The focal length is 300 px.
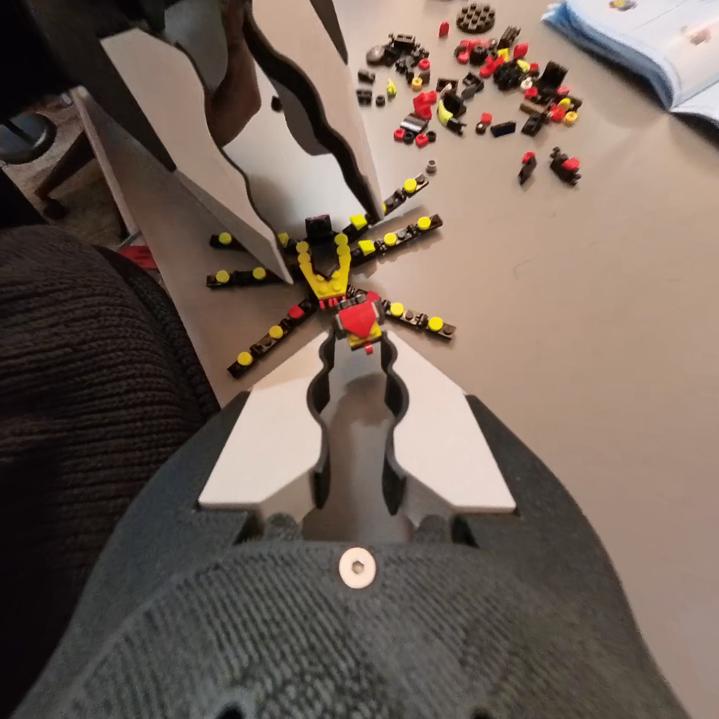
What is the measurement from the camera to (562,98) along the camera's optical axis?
22.0cm

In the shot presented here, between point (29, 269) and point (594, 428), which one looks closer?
point (29, 269)

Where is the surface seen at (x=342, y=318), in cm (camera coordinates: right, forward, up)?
(-0.8, 14.1, 1.9)

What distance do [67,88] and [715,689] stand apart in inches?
19.49

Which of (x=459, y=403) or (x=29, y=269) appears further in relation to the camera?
(x=29, y=269)

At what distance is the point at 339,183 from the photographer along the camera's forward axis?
0.220m

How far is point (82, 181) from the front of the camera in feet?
3.693

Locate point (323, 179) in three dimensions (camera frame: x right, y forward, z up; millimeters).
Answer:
(-27, 222, 132)

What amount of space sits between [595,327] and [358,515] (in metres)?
0.174

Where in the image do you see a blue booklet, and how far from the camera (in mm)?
(642,58), 216 mm

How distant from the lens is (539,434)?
0.164 metres

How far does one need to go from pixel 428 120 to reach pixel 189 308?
0.225 meters

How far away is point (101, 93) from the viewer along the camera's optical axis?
0.107 meters

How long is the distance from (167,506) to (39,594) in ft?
0.324

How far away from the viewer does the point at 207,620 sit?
0.044 m

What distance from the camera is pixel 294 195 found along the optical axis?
8.66 inches

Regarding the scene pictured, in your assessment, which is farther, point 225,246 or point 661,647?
point 225,246

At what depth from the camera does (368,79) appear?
0.244 metres
